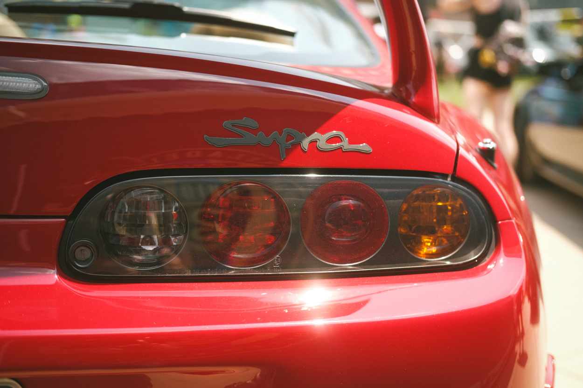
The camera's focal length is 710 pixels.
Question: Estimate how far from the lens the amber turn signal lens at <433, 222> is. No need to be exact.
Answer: Approximately 34in.

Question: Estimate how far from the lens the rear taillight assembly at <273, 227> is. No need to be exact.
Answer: Approximately 34in.

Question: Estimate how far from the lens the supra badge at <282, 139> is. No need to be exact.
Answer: Approximately 32in.

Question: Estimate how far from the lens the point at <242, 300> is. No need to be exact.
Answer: Approximately 32in.

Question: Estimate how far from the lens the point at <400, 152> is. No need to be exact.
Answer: Approximately 33in.

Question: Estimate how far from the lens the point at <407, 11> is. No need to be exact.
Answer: Approximately 36in.

